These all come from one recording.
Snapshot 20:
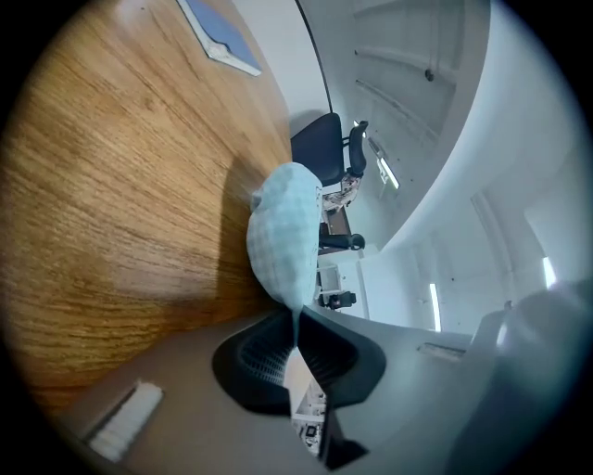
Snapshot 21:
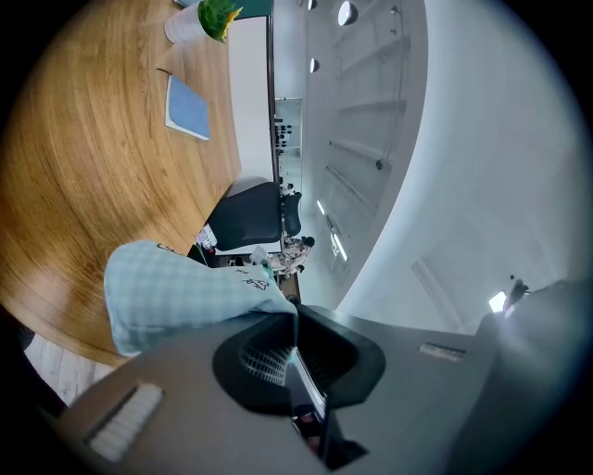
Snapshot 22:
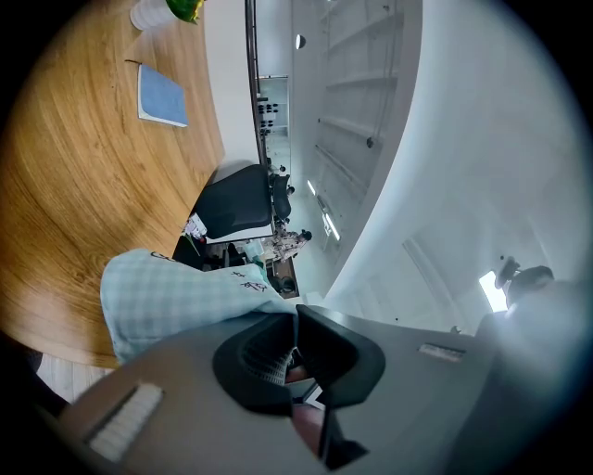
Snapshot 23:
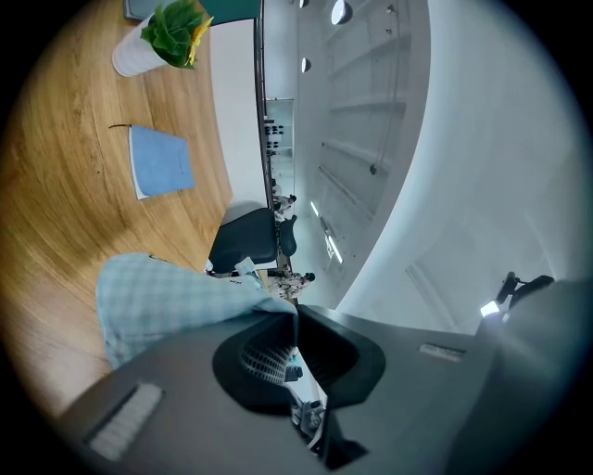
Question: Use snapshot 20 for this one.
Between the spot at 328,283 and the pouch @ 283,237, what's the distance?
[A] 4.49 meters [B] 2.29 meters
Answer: A

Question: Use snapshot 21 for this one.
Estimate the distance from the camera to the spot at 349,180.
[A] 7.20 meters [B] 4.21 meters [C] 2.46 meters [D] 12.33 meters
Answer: B

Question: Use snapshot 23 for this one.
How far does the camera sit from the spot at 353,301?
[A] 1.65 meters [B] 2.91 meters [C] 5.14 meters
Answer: B

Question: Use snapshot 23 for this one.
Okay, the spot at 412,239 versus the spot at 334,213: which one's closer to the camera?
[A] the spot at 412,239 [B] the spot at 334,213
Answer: A

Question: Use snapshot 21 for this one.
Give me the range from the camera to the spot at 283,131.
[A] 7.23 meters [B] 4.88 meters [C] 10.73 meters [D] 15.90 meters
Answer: B

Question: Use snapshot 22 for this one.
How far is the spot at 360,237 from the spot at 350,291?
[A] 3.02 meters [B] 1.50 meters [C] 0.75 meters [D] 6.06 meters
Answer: A

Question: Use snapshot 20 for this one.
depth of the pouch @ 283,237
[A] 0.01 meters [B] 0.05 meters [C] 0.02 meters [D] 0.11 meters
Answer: D

